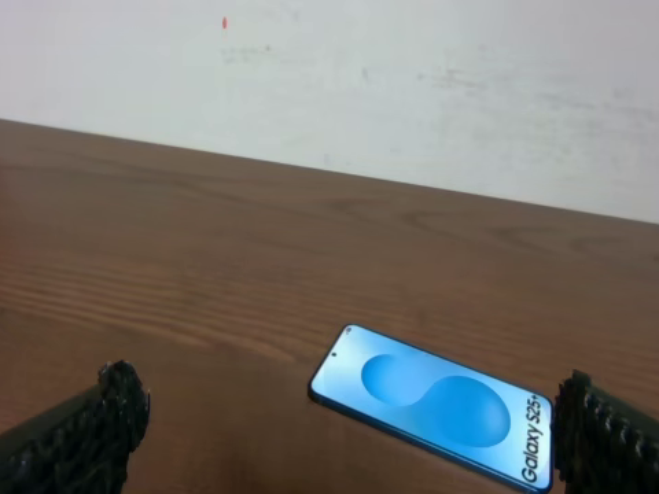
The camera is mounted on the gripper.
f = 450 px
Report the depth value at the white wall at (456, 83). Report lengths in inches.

Close to 21.3 in.

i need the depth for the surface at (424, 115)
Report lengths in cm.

I'd estimate 56.7 cm.

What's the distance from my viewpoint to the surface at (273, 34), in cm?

Its depth is about 54.1 cm.

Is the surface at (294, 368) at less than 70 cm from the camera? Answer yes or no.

Yes

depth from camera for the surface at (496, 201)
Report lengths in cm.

It's roughly 59.9 cm from the lens.

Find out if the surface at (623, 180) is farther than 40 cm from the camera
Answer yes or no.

Yes

